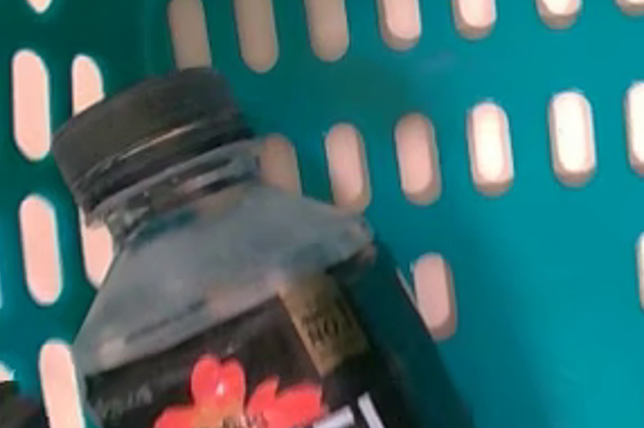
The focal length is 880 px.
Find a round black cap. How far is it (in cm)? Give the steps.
Position in the image: (183, 113)
Edges: (62, 170), (230, 94)
Span in the image = √((230 - 62)² + (170 - 94)²) = 184 px
Real span ≈ 3.8 cm
Distance = focal length · real span / span in the image = 880 · 3.8 / 184 = 18.2 cm
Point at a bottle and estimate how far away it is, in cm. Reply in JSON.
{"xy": [269, 390], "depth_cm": 16.5}
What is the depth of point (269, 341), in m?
0.164
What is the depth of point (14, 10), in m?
0.181
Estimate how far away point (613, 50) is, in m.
0.208
